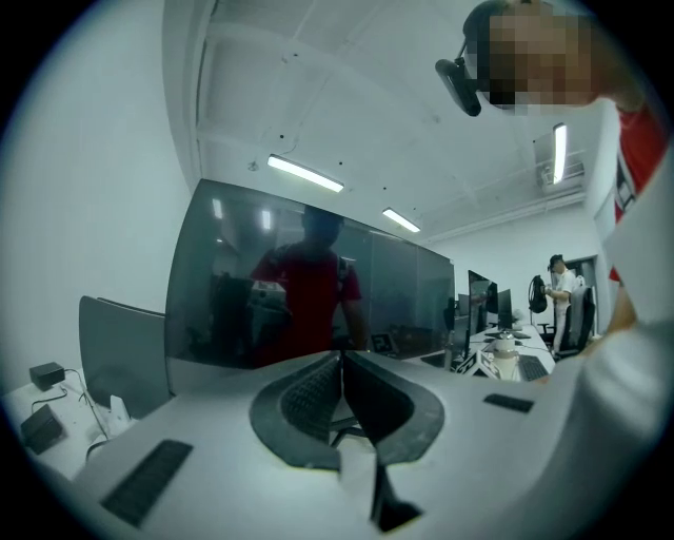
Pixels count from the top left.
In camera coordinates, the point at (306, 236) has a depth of 0.26 metres.
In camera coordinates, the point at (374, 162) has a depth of 2.51 metres.
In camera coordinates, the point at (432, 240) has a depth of 3.95 metres.
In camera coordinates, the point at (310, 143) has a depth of 2.19 metres.
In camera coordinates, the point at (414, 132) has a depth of 1.82 metres.
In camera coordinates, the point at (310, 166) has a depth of 2.62 metres.
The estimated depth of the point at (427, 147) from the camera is 2.01 metres.
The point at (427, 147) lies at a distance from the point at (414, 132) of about 0.36 metres.
